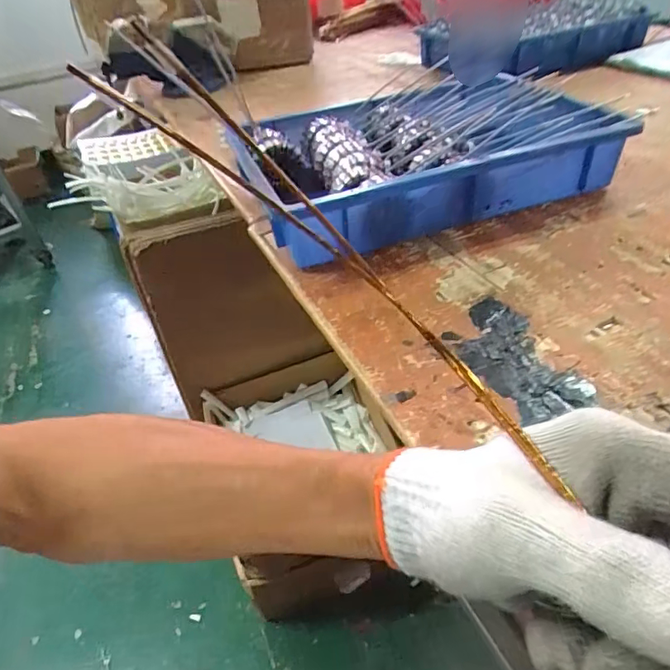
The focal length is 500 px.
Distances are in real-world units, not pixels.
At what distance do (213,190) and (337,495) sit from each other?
4.000 ft

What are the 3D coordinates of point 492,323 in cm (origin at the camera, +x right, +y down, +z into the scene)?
(13.9, -1.1, 44.5)

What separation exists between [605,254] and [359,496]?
0.424m

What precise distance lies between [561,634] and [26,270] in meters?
2.407

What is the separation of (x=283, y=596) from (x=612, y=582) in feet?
2.949

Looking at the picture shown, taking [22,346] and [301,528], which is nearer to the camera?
[301,528]

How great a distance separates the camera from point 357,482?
23.2 centimetres

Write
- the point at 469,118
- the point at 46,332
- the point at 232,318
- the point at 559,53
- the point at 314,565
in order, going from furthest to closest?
the point at 46,332, the point at 559,53, the point at 232,318, the point at 314,565, the point at 469,118

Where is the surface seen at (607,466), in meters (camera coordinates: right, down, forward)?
(0.094, 0.045, 0.173)

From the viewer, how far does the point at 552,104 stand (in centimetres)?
65.6

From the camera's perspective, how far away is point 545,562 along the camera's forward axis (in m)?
0.151

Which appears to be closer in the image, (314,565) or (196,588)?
(314,565)

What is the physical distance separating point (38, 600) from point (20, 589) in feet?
0.189

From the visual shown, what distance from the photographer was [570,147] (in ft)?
1.826

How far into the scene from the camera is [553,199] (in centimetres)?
60.4

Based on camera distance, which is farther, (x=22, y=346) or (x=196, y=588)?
(x=22, y=346)

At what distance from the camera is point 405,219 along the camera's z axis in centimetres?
54.2

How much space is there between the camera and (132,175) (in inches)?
55.52

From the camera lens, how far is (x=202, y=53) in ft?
3.408

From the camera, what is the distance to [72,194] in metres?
1.238

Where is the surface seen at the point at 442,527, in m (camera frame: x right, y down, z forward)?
(0.040, 0.071, 0.185)

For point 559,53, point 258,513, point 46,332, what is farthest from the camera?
point 46,332

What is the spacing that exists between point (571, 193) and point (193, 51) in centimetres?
83.3
